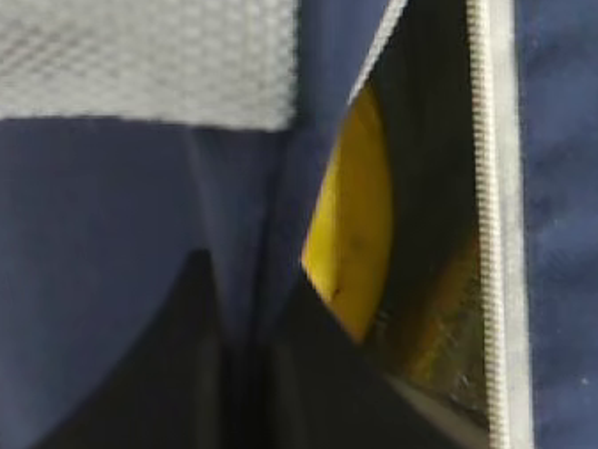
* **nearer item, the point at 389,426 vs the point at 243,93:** the point at 389,426
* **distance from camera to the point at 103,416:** 3.0 in
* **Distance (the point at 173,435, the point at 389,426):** 0.7 in
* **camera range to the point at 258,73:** 3.9 in
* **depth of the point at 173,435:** 2.9 in
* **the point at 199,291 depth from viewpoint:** 4.1 in
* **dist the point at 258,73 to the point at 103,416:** 1.7 in
